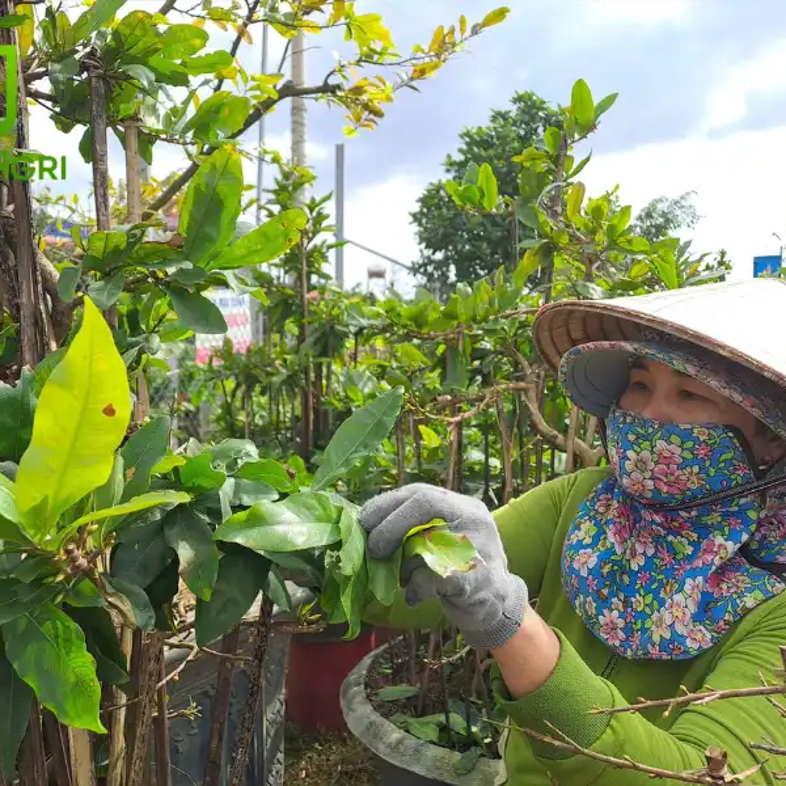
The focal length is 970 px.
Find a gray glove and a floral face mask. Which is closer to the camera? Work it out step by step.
Gray glove: at (459, 592), depth ≈ 83.9 cm
Floral face mask: at (685, 545), depth ≈ 107.4 cm
Depths: 83.9 < 107.4
Closer: gray glove
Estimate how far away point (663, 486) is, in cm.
107.7
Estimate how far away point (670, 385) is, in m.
1.096
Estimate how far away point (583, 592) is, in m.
1.134
